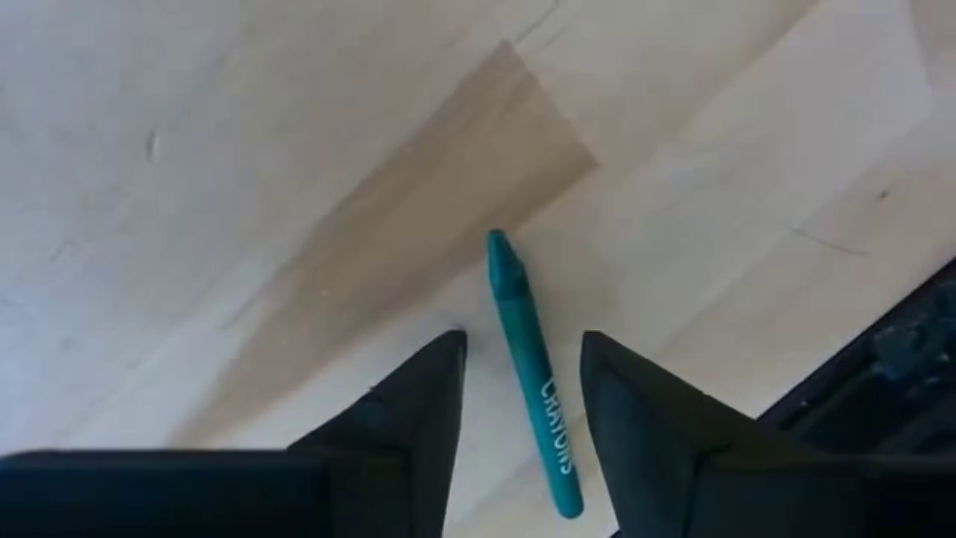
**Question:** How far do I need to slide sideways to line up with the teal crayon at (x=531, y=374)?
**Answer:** Right 0.1cm

